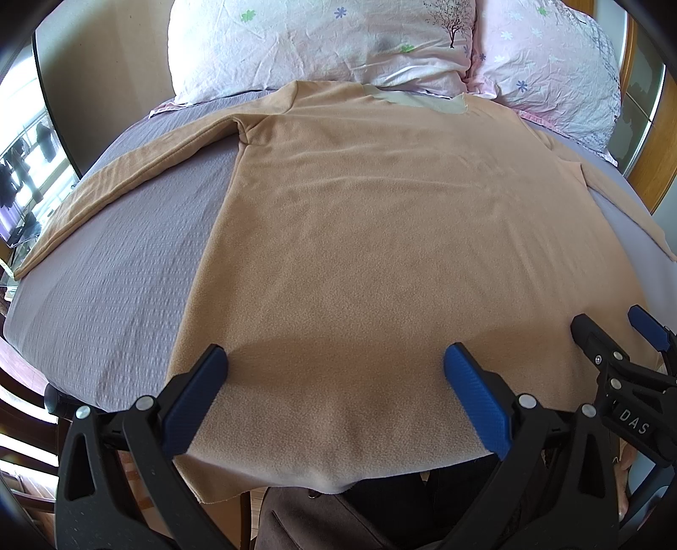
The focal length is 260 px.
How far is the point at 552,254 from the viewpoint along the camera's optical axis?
0.144 m

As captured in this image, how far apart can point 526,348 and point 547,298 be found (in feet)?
0.142

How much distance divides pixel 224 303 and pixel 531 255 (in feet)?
0.623

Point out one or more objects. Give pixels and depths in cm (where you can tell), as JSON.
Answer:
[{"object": "window", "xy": [53, 173]}, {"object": "tan long-sleeved fleece shirt", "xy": [381, 237], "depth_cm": 14.4}, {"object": "lilac cover", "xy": [110, 288]}]

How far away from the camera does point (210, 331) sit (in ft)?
0.353

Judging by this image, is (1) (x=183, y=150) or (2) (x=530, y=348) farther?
(1) (x=183, y=150)

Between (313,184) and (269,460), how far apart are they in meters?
0.160

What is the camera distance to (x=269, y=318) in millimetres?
114

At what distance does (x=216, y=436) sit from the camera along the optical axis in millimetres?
84

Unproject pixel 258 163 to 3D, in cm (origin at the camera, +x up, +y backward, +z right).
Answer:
(8.8, -18.2, -6.0)

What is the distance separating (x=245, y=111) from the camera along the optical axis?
253 millimetres

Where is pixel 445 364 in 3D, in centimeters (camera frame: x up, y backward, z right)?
(-3.8, -10.2, 4.7)

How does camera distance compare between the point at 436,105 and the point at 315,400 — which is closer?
the point at 315,400

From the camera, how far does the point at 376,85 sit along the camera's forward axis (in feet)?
1.057

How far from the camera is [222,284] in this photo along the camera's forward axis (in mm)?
121

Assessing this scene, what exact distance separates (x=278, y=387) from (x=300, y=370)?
0.038 feet

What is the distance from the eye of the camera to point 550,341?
0.108m

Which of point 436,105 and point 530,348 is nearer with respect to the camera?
point 530,348
